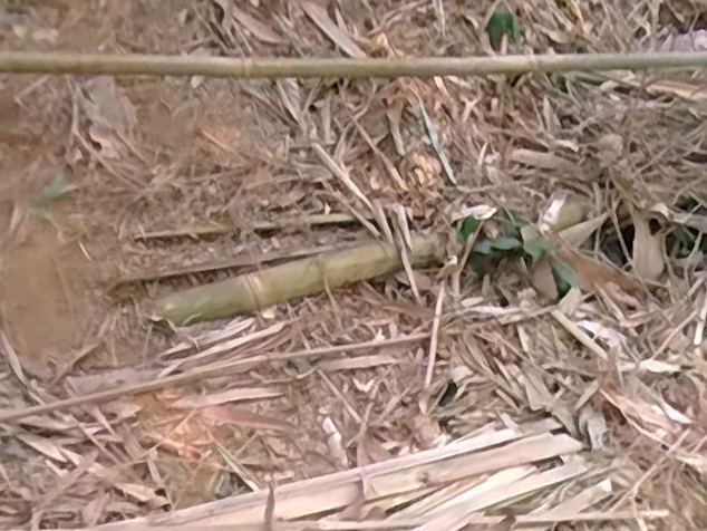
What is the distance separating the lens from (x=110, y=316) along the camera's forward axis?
1078 millimetres

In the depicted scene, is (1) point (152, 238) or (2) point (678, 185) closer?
(1) point (152, 238)

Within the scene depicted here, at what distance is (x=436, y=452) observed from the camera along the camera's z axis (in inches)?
39.48

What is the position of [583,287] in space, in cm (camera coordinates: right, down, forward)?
(44.8, 4.2, 132.3)

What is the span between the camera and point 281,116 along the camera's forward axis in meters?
1.403

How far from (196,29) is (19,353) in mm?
744

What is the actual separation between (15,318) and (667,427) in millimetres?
1015

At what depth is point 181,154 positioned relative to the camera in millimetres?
1220

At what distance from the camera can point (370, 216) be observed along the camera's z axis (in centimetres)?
127.0

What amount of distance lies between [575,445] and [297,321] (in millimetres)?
485

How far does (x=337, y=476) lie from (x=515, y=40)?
3.828 feet

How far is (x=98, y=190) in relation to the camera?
1205 mm

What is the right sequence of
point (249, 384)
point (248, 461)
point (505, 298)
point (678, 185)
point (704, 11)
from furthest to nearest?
point (704, 11) > point (678, 185) > point (505, 298) > point (249, 384) > point (248, 461)

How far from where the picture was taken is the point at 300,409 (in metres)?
1.054

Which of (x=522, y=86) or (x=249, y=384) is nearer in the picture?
(x=249, y=384)

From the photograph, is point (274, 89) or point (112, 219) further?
point (274, 89)

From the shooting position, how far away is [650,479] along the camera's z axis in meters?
0.981

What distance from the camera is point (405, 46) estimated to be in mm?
1479

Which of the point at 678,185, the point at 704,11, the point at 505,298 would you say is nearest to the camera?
the point at 505,298

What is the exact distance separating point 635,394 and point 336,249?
0.557m

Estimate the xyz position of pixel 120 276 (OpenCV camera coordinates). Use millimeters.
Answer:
(-369, 17, 1081)

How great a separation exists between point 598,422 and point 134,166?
0.903 metres

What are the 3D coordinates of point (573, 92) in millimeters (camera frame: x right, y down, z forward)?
(523, -412, 1617)
